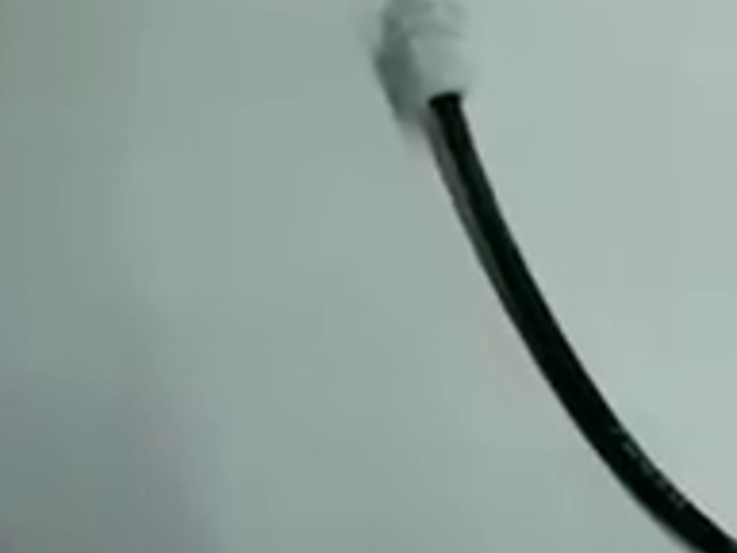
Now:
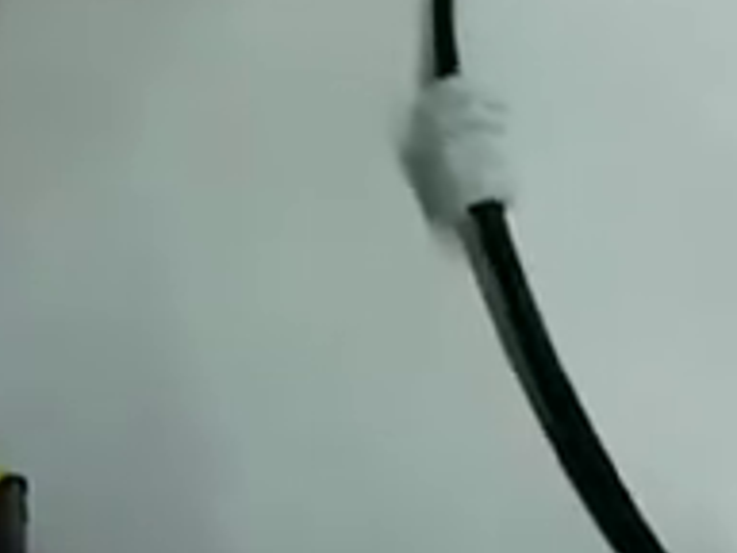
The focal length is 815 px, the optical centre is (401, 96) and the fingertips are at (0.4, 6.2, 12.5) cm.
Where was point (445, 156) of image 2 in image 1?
[410, 55]
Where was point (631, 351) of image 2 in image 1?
[599, 263]
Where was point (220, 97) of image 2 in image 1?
[210, 13]
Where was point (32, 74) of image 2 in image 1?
out of view
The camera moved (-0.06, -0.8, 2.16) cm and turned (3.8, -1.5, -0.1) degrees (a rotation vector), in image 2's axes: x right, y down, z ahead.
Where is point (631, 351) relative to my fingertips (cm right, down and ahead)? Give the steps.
Match in image 1: (599, 263)
Lens distortion: too large to triangulate
Estimated depth ≈ 16.3 cm
Right of the camera ≈ 4.9 cm
Down from the camera ≈ 5.4 cm
Offset = (right, down, depth) − fingertips = (4.9, 5.4, 16.3) − (0.4, 6.2, 12.5) = (4.5, -0.8, 3.8) cm
Between the fingers? no
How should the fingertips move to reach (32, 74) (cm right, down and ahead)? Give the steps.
Match in image 1: out of view, so can't triangulate
Estimated depth ≈ 22.2 cm
Right of the camera ≈ -10.8 cm
Down from the camera ≈ -0.6 cm
Offset = (right, down, depth) − fingertips = (-10.8, -0.6, 22.2) − (0.4, 6.2, 12.5) = (-11.2, -6.8, 9.7) cm
Between the fingers? no
